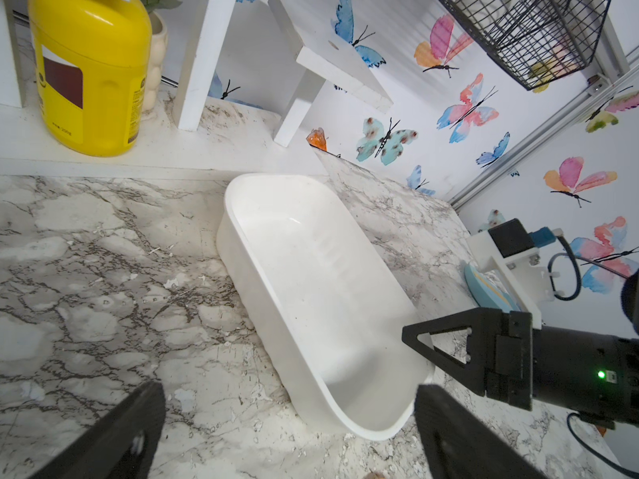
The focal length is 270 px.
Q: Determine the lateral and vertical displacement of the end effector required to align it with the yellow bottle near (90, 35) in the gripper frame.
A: Move 130mm to the left and 123mm up.
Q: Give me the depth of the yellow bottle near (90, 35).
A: It's about 175mm away.
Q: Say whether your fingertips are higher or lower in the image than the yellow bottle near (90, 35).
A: The fingertips are lower in the image.
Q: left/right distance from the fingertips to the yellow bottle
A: About 130mm to the left.
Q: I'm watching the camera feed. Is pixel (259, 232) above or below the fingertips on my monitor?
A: In the photo, pixel (259, 232) is above the fingertips.
